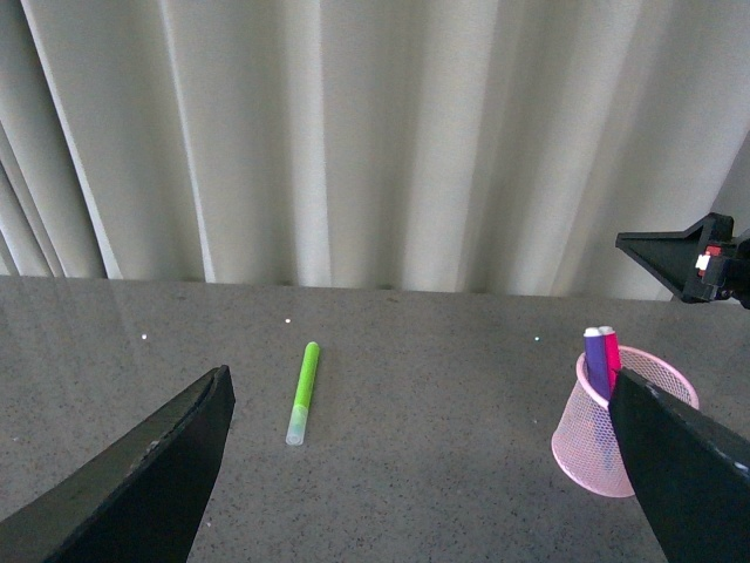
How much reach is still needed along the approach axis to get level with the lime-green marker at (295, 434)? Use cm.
About 22.8 cm

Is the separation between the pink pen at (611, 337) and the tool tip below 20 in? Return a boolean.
True

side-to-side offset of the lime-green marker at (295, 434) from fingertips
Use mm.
81 mm left

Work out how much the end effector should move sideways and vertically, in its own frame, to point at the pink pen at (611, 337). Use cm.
17.8 cm right and 14.7 cm down

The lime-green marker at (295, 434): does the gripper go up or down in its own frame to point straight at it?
Down

